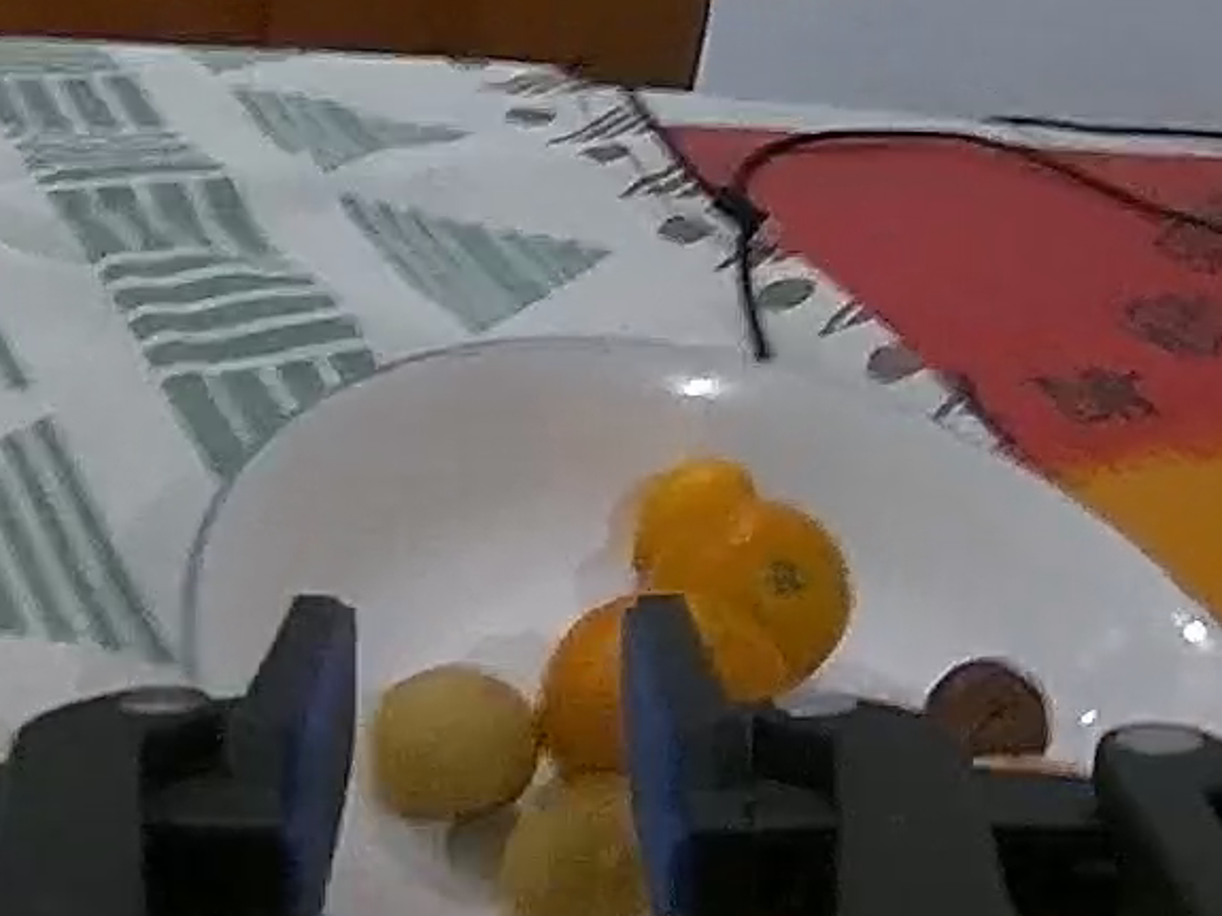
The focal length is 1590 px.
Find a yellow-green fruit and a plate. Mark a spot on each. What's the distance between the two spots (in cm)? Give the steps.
Yellow-green fruit: pixel (449, 734), depth ~ 24.9 cm
Plate: pixel (449, 494), depth ~ 30.9 cm
Offset in the image plane ~ 3.1 cm
Depth offset = 30.9 - 24.9 = 6.0 cm
Distance = sqrt(offset in the image plane**2 + depth offset**2) = sqrt(3.1**2 + 6.0**2) = 6.8 cm
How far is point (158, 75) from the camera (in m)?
0.516
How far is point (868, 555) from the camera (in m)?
0.333
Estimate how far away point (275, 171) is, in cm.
46.0
